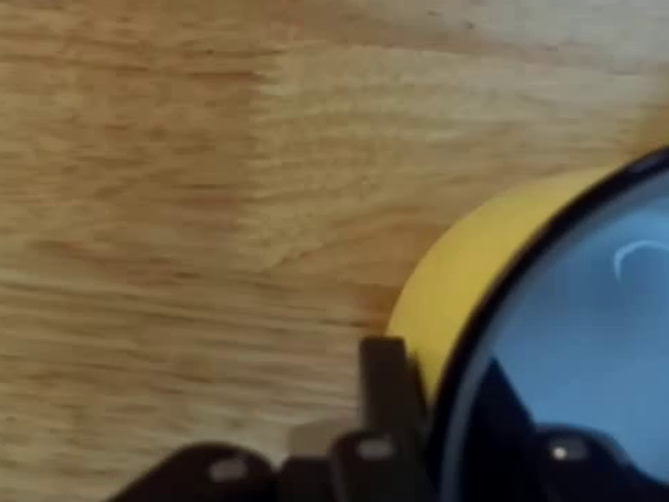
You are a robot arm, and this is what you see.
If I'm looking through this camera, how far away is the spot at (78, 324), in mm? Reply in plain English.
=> It's roughly 220 mm from the lens.
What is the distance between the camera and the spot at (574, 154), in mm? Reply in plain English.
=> Around 222 mm.
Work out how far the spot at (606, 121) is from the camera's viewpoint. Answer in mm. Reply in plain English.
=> Approximately 222 mm.
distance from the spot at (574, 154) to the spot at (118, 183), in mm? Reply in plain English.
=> Best guess: 98 mm.
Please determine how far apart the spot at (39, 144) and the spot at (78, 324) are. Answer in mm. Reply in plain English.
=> Estimated: 40 mm.
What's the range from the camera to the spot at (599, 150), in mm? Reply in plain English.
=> About 222 mm from the camera.
